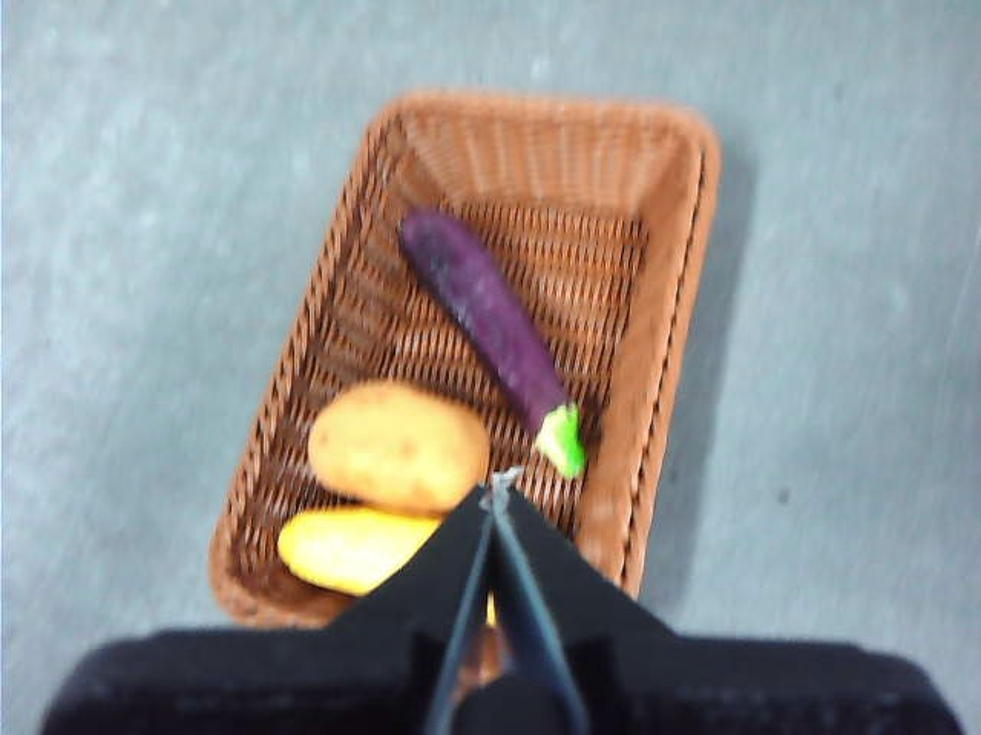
Determine whether the purple eggplant is narrower than 1 cm. (Y/N)
=> N
Straight-line distance, the brown potato located at [399, 446] to the yellow corn cob located at [354, 547]?
=> 5.0 cm
How long is it, the purple eggplant?
=> 15.8 cm
What distance is there between the basket located at [673, 337] and the purple eggplant located at [488, 317]?
=> 9.4 cm
